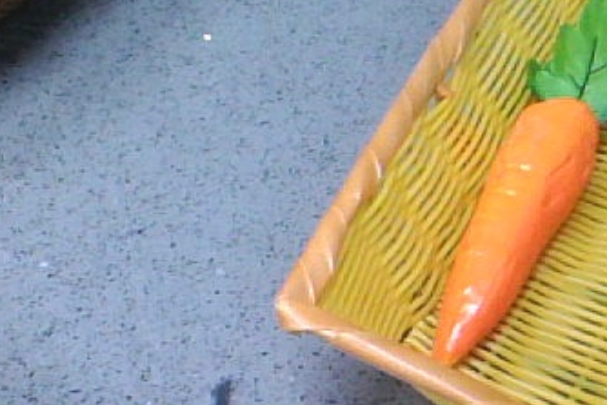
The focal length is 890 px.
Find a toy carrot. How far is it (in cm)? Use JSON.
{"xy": [546, 160], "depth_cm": 37.1}
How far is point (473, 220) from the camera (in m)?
0.37
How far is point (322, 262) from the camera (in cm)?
31.2
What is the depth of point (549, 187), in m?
0.37
